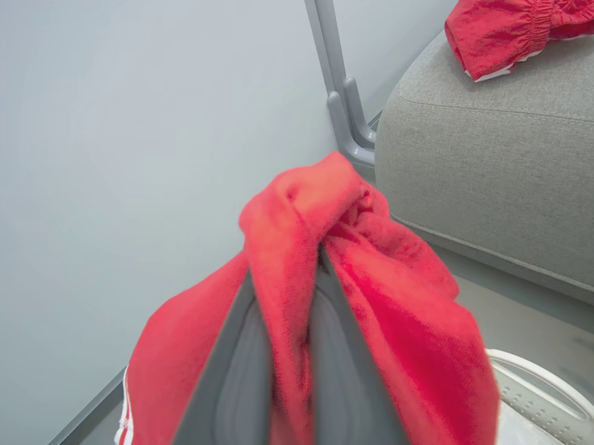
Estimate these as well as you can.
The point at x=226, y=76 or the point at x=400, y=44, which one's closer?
The point at x=226, y=76
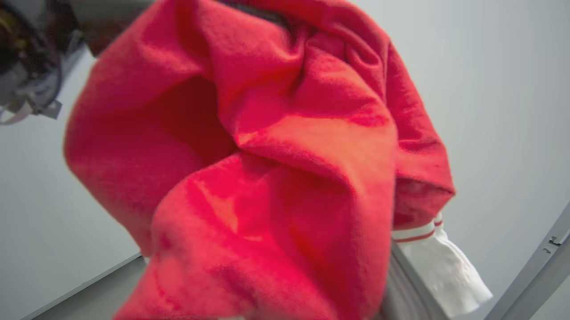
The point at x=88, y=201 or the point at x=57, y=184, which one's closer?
The point at x=57, y=184
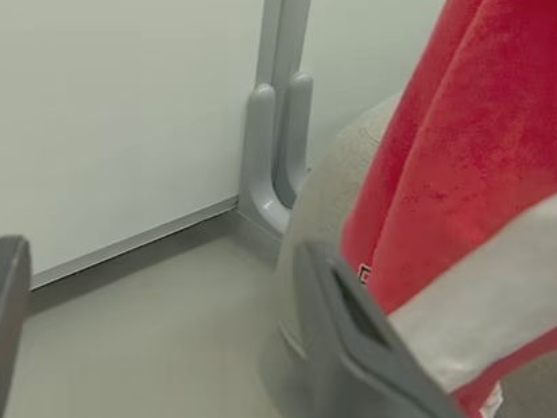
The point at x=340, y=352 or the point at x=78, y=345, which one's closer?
The point at x=340, y=352
